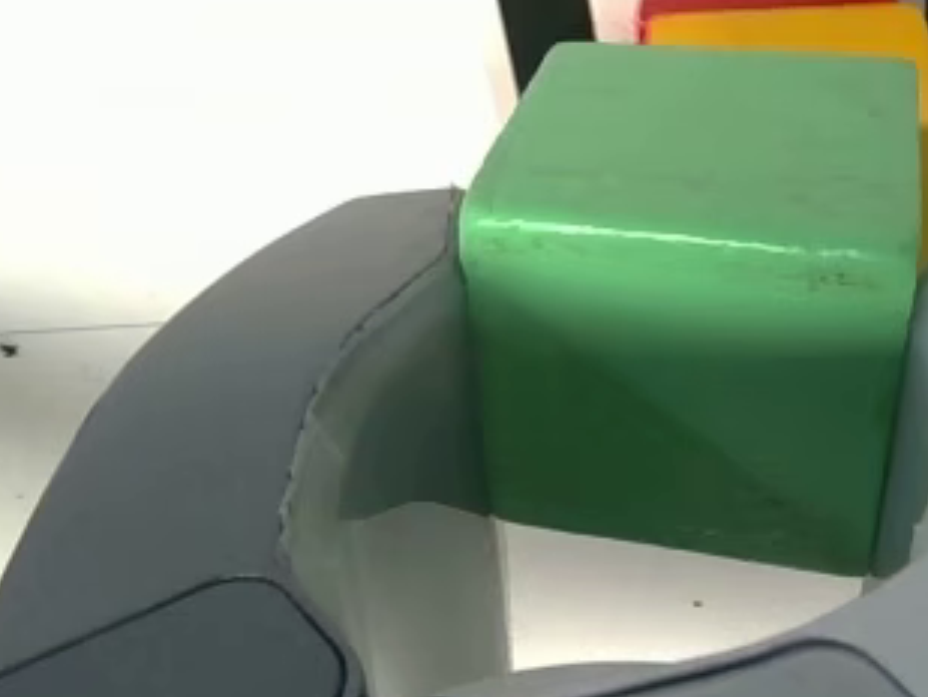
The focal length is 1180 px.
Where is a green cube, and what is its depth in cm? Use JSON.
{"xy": [686, 232], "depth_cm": 9.7}
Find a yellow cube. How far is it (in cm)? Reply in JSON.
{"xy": [887, 31], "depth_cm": 16.8}
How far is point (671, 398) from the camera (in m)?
0.105
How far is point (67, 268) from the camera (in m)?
0.295
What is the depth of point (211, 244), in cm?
28.2
